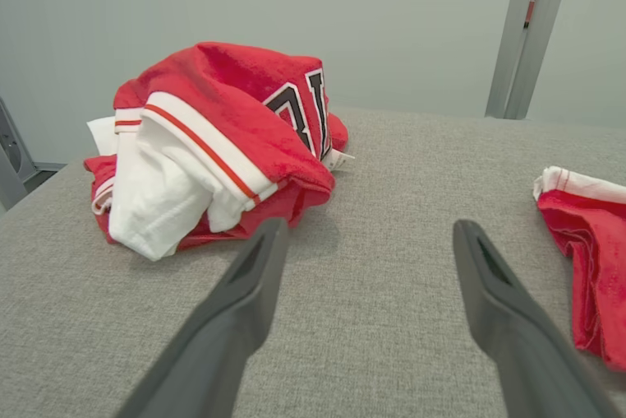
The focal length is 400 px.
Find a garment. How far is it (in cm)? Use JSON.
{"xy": [232, 136], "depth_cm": 20.7}
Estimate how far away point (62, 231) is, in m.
0.265
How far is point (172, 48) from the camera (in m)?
0.701
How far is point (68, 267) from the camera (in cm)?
23.6
